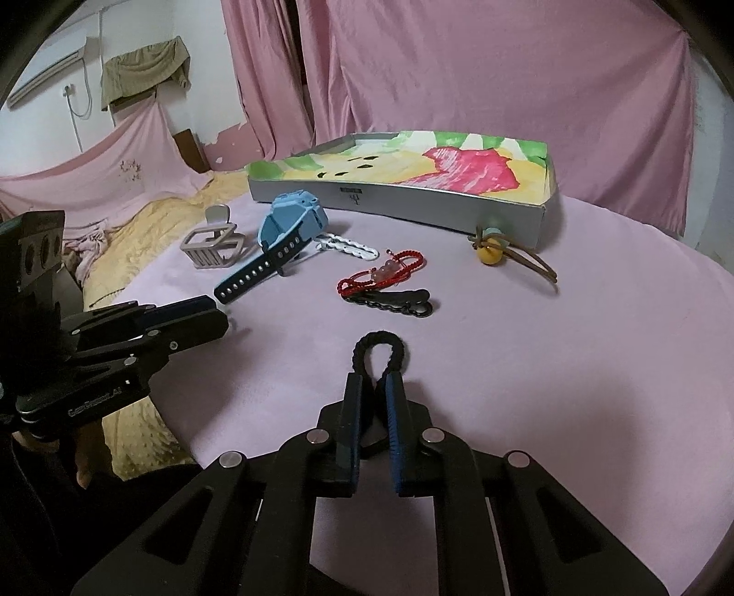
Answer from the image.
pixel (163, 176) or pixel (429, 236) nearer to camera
In the depth comparison of pixel (163, 176) and pixel (429, 236), the closer one is pixel (429, 236).
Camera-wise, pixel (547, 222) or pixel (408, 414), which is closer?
Between pixel (408, 414) and pixel (547, 222), the nearer to the camera turns out to be pixel (408, 414).
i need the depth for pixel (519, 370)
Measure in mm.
The estimated depth of pixel (519, 370) from the camera is 126 mm.
